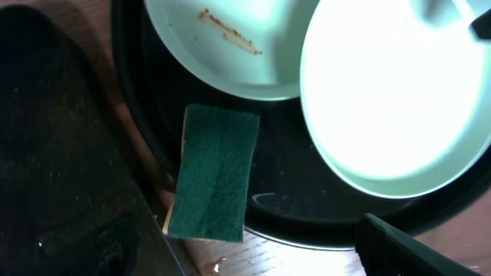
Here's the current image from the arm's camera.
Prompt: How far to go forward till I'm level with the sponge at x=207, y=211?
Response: 5.3 centimeters along the approach axis.

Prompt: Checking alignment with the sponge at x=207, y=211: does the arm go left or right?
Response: Easy: left.

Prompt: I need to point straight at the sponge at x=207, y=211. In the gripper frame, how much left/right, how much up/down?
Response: Go 2.5 centimeters left and 4.1 centimeters down.

